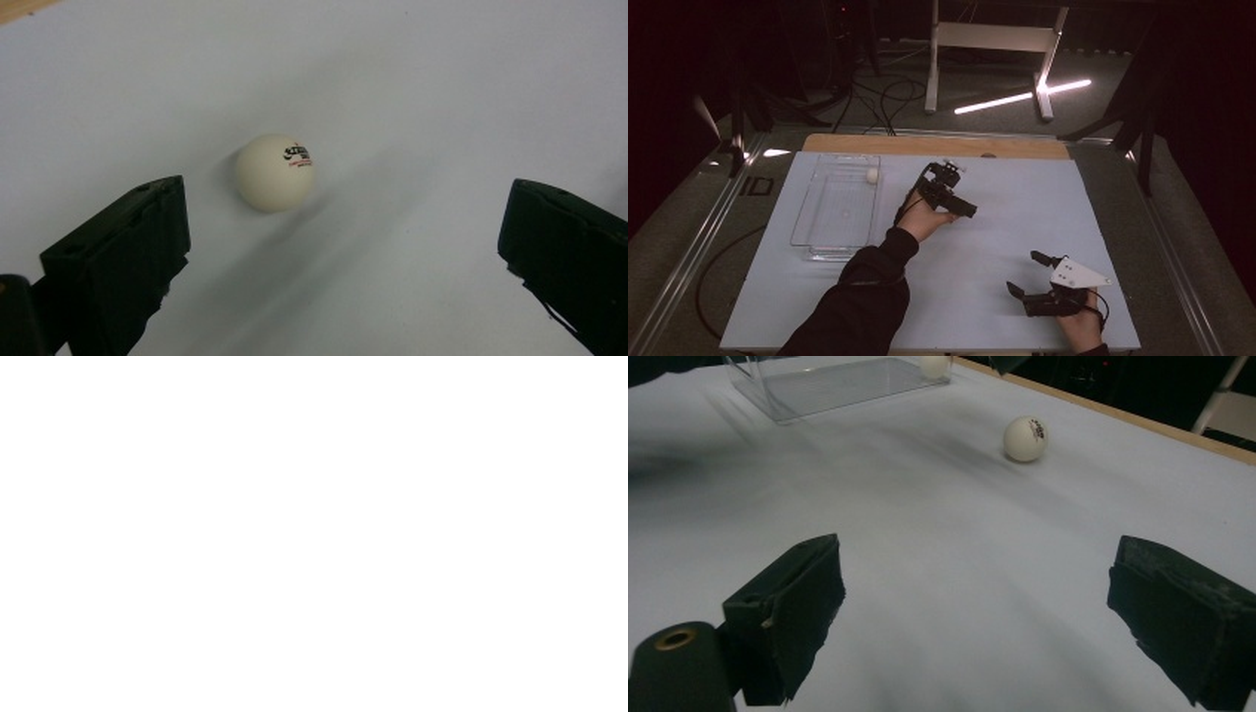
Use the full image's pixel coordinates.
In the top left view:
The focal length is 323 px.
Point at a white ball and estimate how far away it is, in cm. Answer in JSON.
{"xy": [273, 174], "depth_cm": 14.8}
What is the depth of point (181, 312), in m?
0.158
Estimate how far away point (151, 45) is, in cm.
20.3
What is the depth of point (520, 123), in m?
0.221
